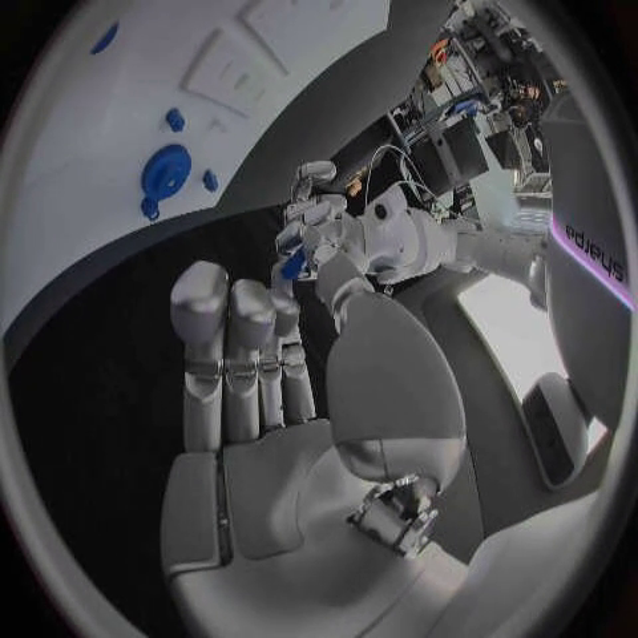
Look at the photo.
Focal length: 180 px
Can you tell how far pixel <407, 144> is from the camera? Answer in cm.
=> 78.4 centimetres
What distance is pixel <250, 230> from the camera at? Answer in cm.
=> 103.8 centimetres
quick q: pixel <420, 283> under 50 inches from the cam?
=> No
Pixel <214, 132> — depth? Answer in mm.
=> 151 millimetres
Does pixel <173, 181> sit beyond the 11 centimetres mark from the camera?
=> Yes
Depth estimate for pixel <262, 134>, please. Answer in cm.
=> 22.7 centimetres
